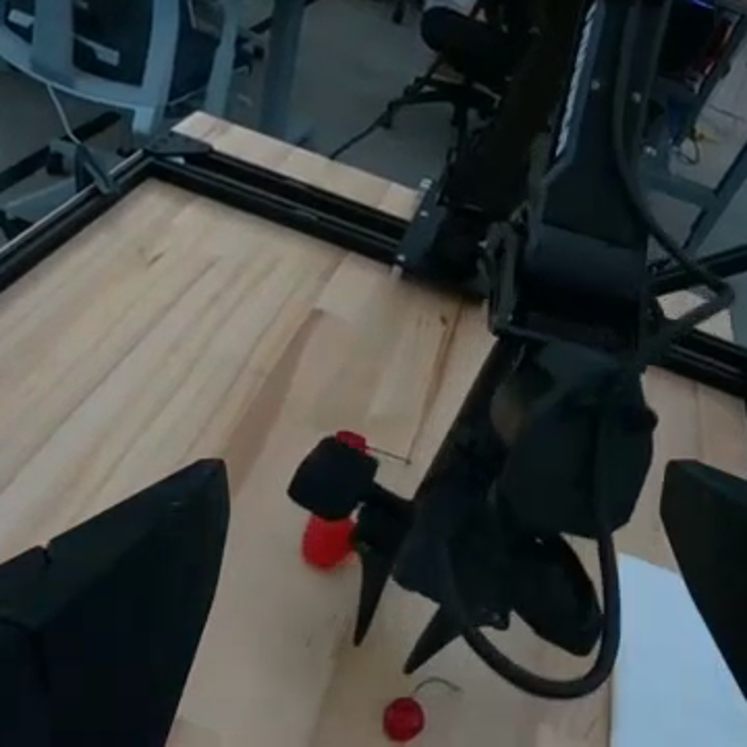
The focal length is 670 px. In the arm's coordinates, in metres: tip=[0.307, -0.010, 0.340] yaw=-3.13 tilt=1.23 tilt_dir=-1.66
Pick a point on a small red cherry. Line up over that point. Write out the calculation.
Small red cherry: pixel (403, 716)
Spot straight below the gripper: below the image
Gap right in the image ~ 0.092 m
Gap up in the image ~ 0.110 m
Image right, in the arm's axes = (cos(yaw), sin(yaw)) = (cos(-3.13), sin(-3.13)) = (-1.000, -0.012)
Image up, in the arm's axes = (-sin(yaw), cos(yaw)) = (0.012, -1.000)
Move = gap right * image right + gap up * image up = 0.092 * (-1.000, -0.012) + 0.110 * (0.012, -1.000) = (-0.091, -0.111) m
Target = tip + move = (0.307, -0.010) + (-0.091, -0.111) = (0.216, -0.121) m
Distance to move = sqrt((-0.091)**2 + (-0.111)**2) = 0.144 m
Lined up before moving (within 0.02 m)? 0.144 >= 0.02, so no
